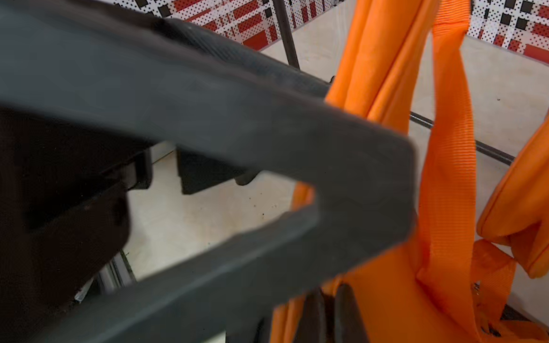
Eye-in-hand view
Please report the distance between the lens and the spot at pixel (543, 200). A rough figure will do. Write numbers in words.
Answer:
seventeen centimetres
Please report the distance between the lens and the spot at pixel (494, 13). A rough figure will do. Write numbers in words.
Answer:
fifty-six centimetres
Please report the distance between the lens and the spot at pixel (329, 313). A rough figure will do. Write numbers in words.
Answer:
nine centimetres
